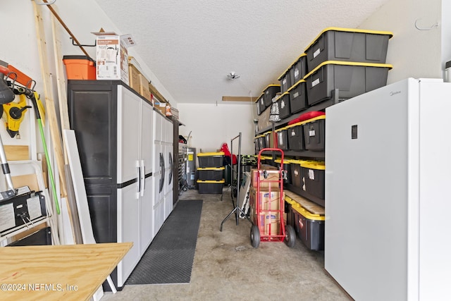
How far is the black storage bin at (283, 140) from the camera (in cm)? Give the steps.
Edges: (282, 128), (284, 150)
Physical size ≈ 36.6 cm
Size in pixels = √((284 - 282)² + (150 - 128)²) = 22 px
Focal length ≈ 180 px
Distance = focal length × physical size / size in pixels = 180 × 36.6 / 22 = 299.5 cm
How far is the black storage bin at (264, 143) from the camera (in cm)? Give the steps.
Edges: (263, 134), (263, 148)
Physical size ≈ 32.6 cm
Size in pixels = 148 - 134 = 14 px
Distance = focal length × physical size / size in pixels = 180 × 32.6 / 14 = 419.1 cm
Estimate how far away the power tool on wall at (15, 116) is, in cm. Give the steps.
Edges: (24, 95), (7, 133)
Physical size ≈ 25.1 cm
Size in pixels = √((24 - 7)² + (133 - 95)²) = 42 px
Distance = focal length × physical size / size in pixels = 180 × 25.1 / 42 = 107.6 cm
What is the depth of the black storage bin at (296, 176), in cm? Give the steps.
Edges: (294, 162), (296, 187)
Physical size ≈ 33.4 cm
Size in pixels = √((296 - 294)² + (187 - 162)²) = 25 px
Distance = focal length × physical size / size in pixels = 180 × 33.4 / 25 = 240.5 cm
